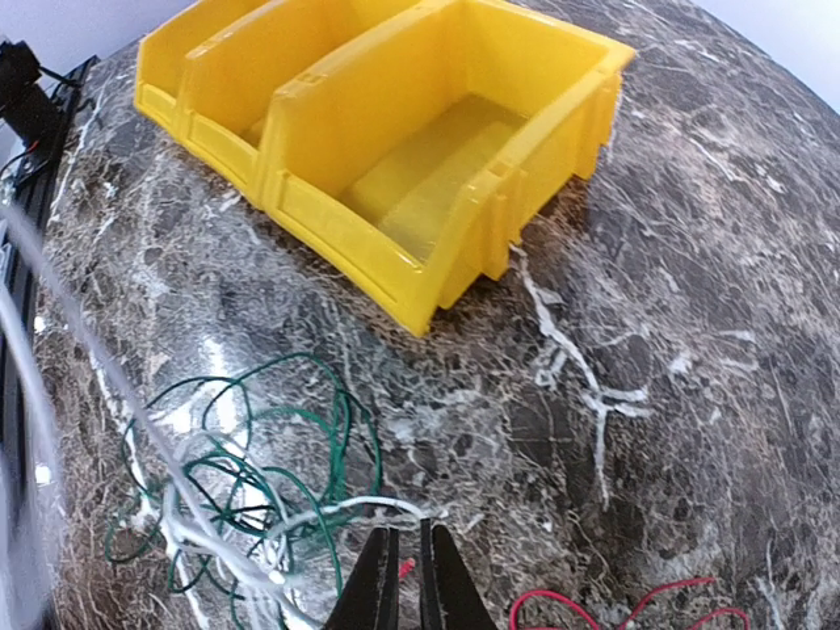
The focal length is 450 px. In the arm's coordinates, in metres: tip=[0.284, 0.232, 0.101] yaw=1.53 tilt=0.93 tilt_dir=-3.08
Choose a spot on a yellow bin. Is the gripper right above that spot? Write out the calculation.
Yellow bin: at (410, 154)
Spot straight below the gripper: (437, 537)
Gap right in the image ≈ -0.011 m
Gap up in the image ≈ 0.217 m
Image right, in the arm's axes = (cos(yaw), sin(yaw)) = (cos(1.53), sin(1.53)) = (0.041, 0.999)
Image up, in the arm's axes = (-sin(yaw), cos(yaw)) = (-0.999, 0.041)
Move = gap right × image right + gap up × image up = -0.011 × (0.041, 0.999) + 0.217 × (-0.999, 0.041) = (-0.217, -0.002) m
New position = tip + move = (0.284, 0.232) + (-0.217, -0.002) = (0.067, 0.230) m
Length of the move = √((-0.217)² + (-0.002)²) = 0.217 m
Lined up (within 0.02 m)? 0.217 ≥ 0.02, so no
